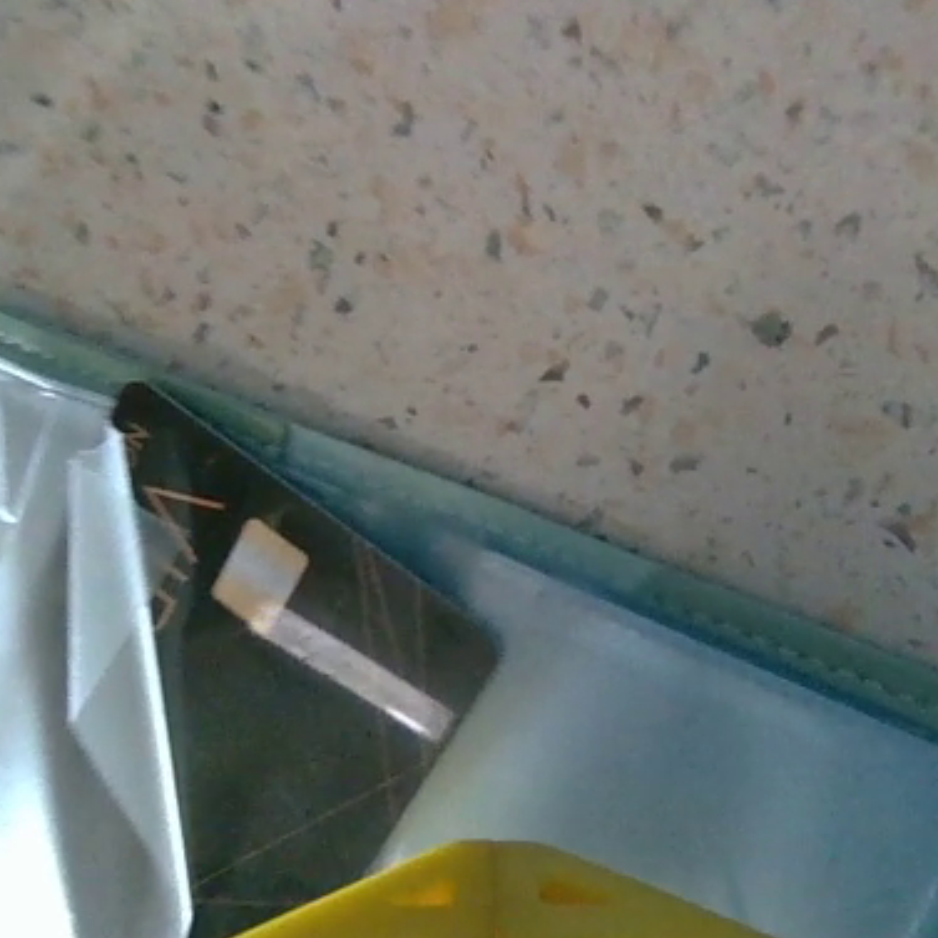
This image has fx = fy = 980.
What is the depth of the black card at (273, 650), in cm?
12.0
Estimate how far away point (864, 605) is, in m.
0.101
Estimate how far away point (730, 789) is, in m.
0.105
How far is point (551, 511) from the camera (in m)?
0.109
